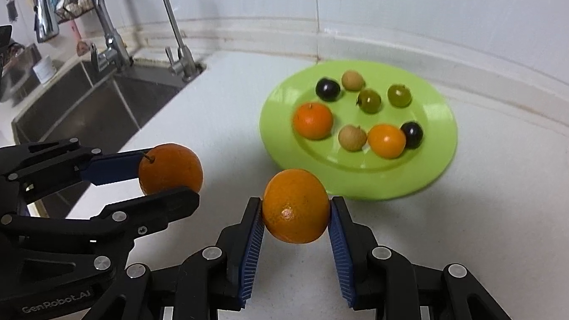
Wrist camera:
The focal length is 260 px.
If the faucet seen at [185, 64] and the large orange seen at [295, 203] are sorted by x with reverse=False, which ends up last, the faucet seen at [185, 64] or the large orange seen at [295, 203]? the large orange
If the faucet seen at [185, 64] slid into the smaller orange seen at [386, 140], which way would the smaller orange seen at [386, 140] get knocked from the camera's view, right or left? right
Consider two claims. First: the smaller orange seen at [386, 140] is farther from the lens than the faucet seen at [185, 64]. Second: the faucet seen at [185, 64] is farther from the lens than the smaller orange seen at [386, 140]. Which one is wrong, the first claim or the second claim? the first claim
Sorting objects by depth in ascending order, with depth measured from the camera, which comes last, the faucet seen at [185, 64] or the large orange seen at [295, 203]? the faucet
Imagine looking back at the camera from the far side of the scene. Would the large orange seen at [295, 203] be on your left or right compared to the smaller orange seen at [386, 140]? right
